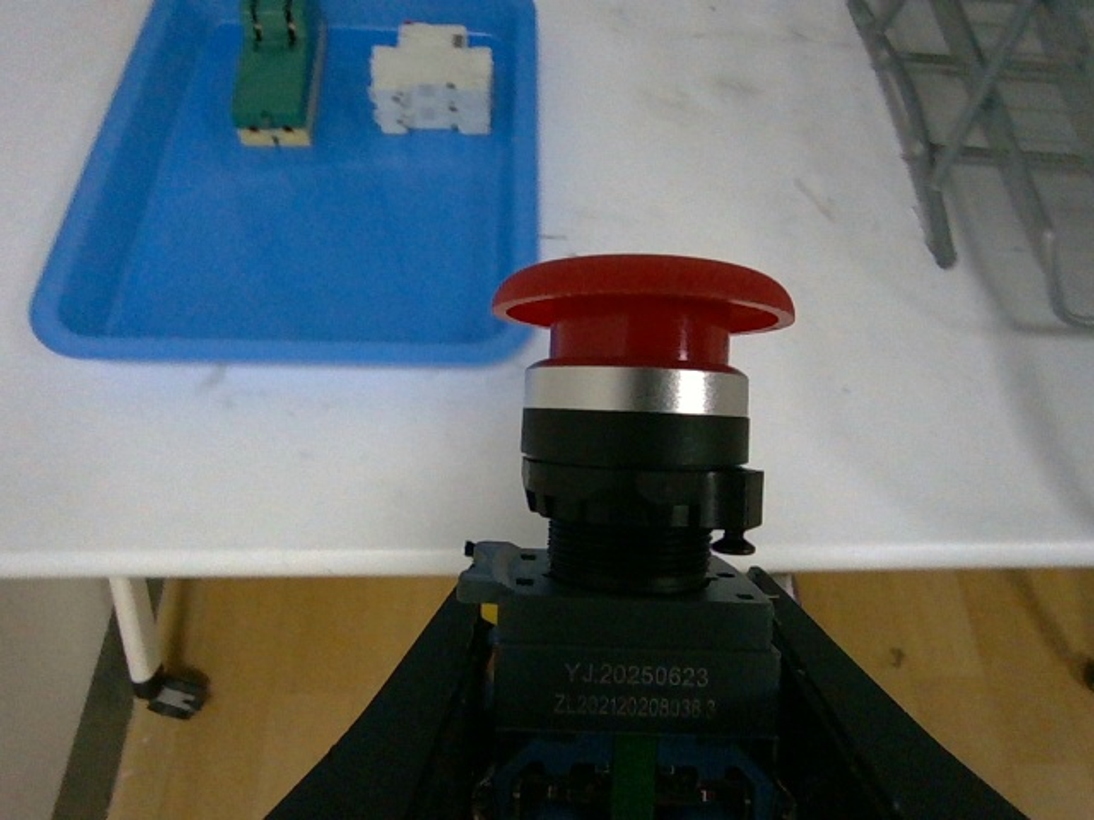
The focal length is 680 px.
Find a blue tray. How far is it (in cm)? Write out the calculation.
Pixel: (183, 269)
Opposite edges: (81, 181), (535, 181)
Size in the image = 535 - 81 = 454 px
True size ~ 26.6 cm
Distance = focal length * true size / size in the image = 680 * 26.6 / 454 = 39.8 cm
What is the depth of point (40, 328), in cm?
34.9
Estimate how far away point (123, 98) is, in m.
0.420
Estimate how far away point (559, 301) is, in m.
0.081
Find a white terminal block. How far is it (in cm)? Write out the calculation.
Pixel: (431, 81)
Opposite edges: (373, 79), (491, 79)
Size in the image = 491 - 373 = 118 px
True size ~ 7.5 cm
Distance = focal length * true size / size in the image = 680 * 7.5 / 118 = 43.2 cm
